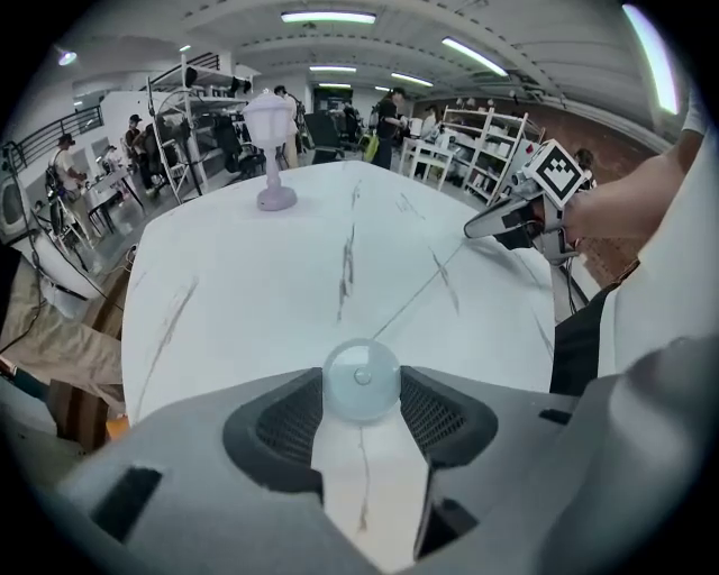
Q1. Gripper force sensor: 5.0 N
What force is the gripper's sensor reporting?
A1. 5.0 N

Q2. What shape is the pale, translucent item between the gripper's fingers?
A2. It looks round from this view.

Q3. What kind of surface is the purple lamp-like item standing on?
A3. A white tabletop with dark, marble-like veins

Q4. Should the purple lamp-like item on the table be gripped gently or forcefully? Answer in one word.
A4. Gently

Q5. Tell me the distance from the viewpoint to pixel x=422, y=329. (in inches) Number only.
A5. 5.9

